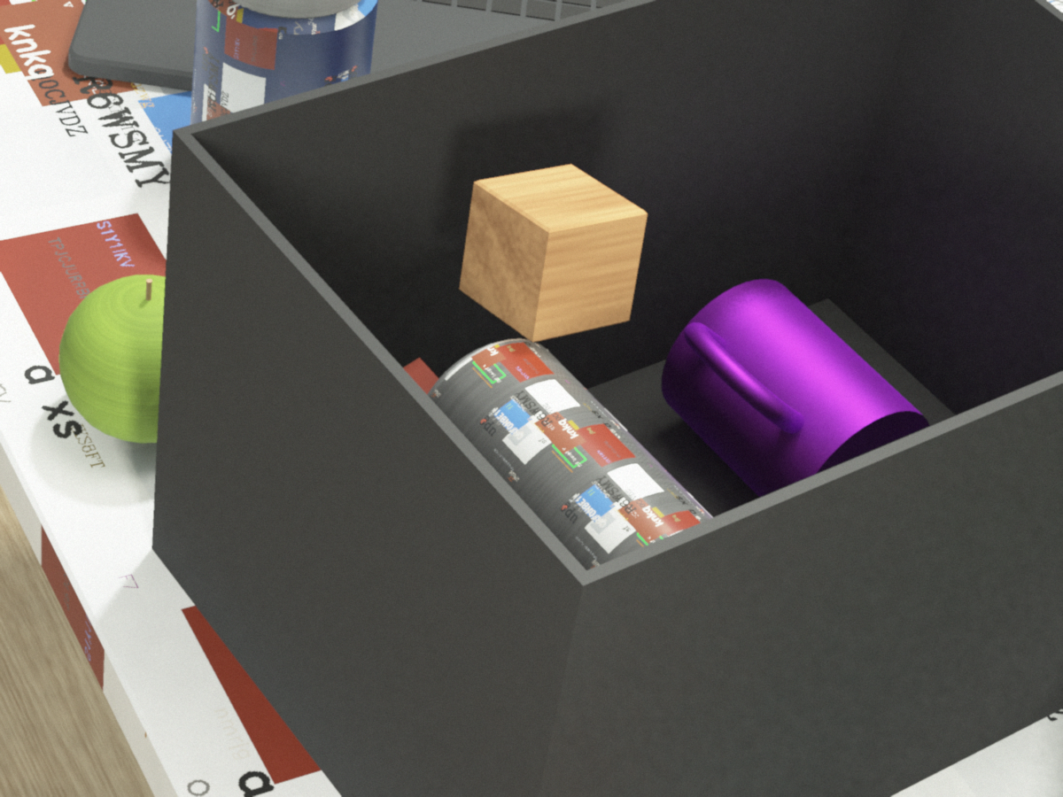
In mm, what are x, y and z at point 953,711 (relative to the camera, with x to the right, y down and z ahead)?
(168, 125, 1032)

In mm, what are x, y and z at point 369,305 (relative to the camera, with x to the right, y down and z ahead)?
(-67, -39, 1072)

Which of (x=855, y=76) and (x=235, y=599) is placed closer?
(x=235, y=599)

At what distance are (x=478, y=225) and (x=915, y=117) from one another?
0.934ft

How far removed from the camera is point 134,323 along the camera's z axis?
1.099 metres

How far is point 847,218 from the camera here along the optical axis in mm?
1243

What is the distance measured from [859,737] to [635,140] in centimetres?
27.8

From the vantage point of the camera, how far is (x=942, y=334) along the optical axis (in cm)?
121.5

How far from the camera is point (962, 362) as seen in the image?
3.967ft

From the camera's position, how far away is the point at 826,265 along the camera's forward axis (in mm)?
1258

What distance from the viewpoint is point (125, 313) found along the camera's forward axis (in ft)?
3.617

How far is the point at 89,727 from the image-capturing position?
2.112 metres

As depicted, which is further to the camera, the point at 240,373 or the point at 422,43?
the point at 422,43

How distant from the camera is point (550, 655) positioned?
836mm

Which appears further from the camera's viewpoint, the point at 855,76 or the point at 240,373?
the point at 855,76

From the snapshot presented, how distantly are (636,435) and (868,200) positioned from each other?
164 mm

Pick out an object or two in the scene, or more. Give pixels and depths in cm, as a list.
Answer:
- block (552, 251): 95.8 cm

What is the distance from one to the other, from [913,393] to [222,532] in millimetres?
372
